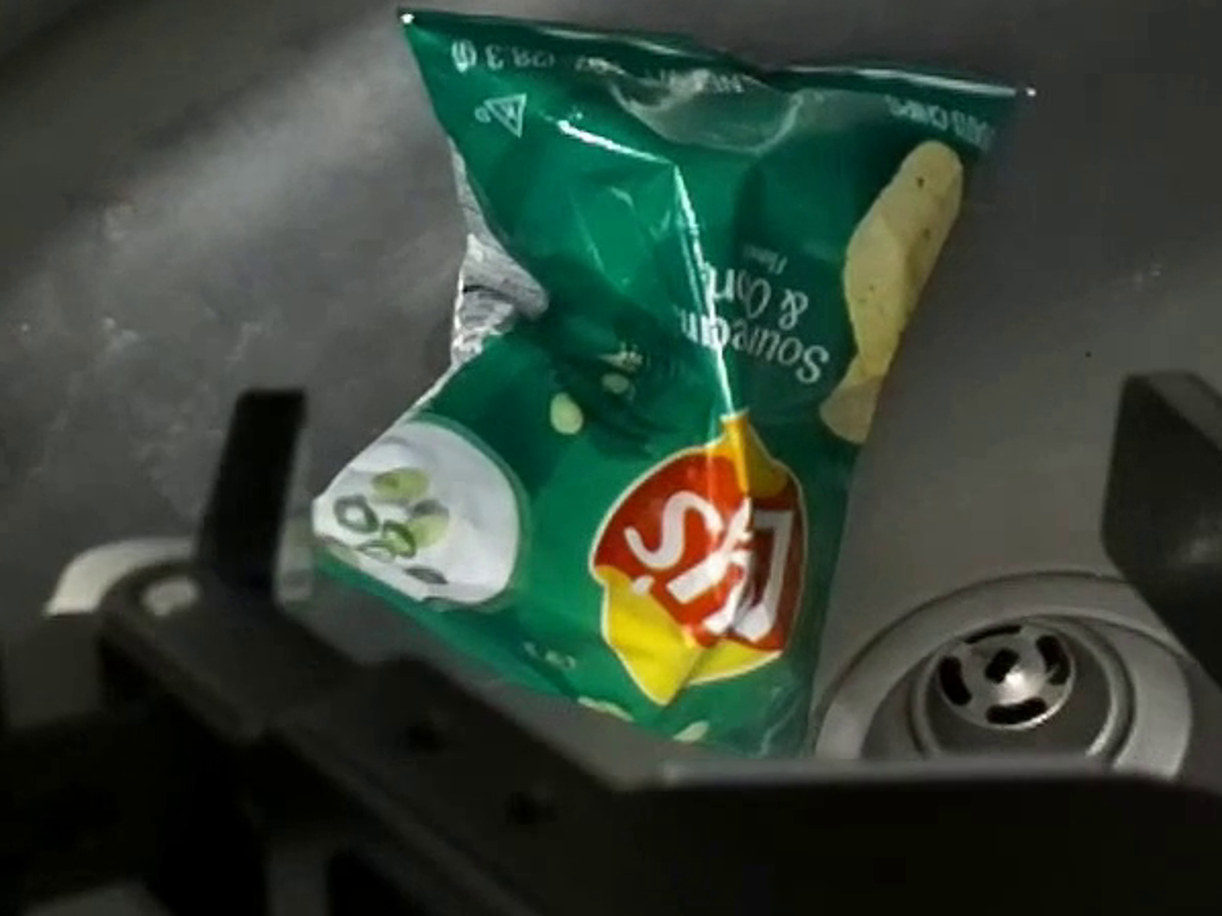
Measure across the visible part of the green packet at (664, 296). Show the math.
Physical span: about 12.3 cm
Endpoints: (588, 703), (711, 52)
Span in pixels = sqrt((711 - 588)^2 + (703 - 52)^2) = 663 px
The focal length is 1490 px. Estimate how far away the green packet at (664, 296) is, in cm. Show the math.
Distance = focal length * physical span / span in pixels = 1490 * 12.3 / 663 = 27.6 cm
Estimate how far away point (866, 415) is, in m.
0.293
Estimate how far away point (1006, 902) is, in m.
0.084
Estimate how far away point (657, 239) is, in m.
0.263
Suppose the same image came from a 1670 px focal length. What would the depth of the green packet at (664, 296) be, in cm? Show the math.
Distance = focal length * physical span / span in pixels = 1670 * 12.3 / 663 = 31.0 cm
